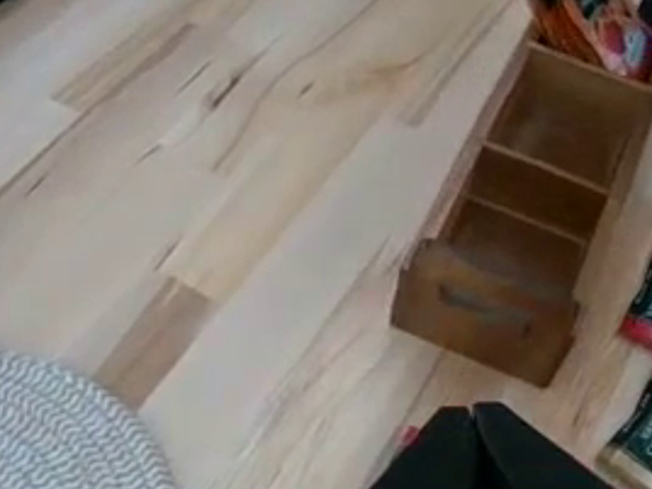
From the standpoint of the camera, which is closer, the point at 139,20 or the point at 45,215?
the point at 45,215

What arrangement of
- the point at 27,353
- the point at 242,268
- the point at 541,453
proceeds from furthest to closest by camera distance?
the point at 242,268, the point at 27,353, the point at 541,453

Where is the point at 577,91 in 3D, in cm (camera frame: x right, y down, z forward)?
(12.8, -7.8, 39.7)

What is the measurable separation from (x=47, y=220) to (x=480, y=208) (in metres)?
0.211

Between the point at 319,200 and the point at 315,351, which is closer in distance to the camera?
the point at 315,351

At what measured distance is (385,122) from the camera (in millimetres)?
441

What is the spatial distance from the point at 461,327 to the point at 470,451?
0.836ft

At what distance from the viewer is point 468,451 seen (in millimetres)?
86

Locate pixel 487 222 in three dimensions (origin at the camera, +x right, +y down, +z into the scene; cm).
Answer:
(8.1, -1.1, 39.0)

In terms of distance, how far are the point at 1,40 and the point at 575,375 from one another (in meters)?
0.360

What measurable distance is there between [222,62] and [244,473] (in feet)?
0.796

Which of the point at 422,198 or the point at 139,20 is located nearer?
the point at 422,198

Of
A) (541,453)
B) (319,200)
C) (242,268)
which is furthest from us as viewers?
(319,200)

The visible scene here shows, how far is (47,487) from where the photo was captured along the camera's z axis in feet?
1.024

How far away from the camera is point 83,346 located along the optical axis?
357mm

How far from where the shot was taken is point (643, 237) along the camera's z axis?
1.309 feet

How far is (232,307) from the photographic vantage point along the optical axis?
369 mm

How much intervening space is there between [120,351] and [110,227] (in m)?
0.069

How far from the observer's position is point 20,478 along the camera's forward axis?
0.314 m

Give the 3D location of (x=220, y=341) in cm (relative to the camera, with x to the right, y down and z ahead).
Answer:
(-4.7, 4.4, 35.9)

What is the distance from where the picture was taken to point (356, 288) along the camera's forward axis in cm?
37.7

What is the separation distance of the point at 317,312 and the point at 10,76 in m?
0.221

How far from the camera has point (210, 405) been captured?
341 millimetres
